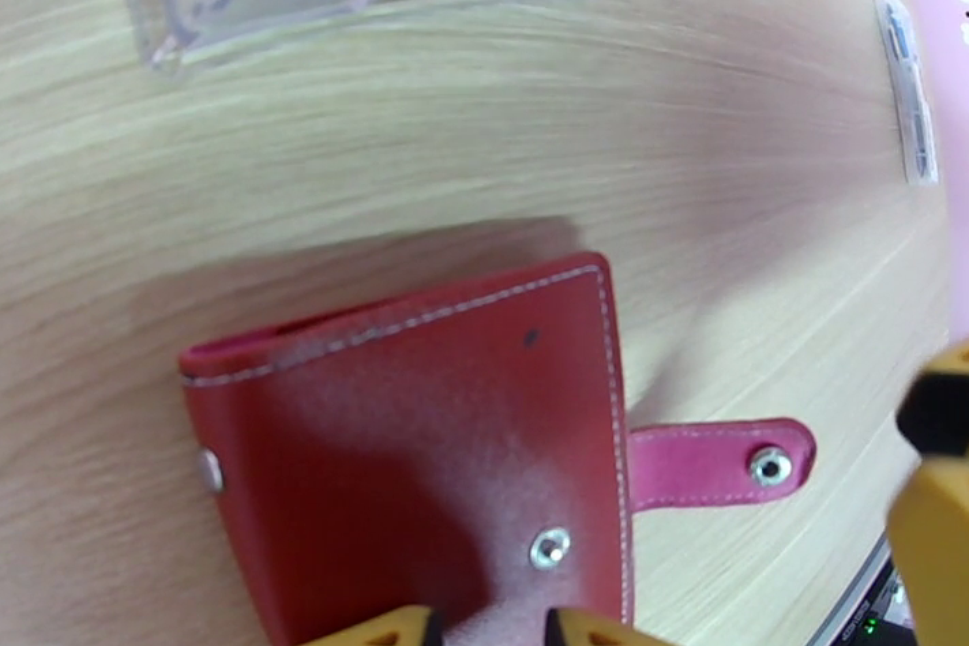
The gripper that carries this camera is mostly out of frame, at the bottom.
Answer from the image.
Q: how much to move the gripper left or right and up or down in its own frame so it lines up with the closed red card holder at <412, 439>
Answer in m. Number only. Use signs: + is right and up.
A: -0.014, 0.031
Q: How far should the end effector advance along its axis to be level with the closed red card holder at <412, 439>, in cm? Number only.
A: 1.4
